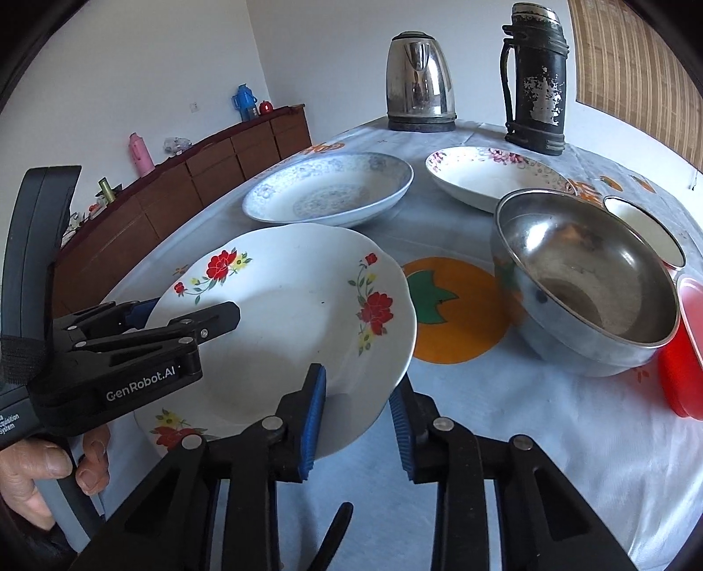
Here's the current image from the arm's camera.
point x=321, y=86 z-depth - 168.8 cm.
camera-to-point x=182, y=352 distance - 9.5 cm.
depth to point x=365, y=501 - 9.5 cm.
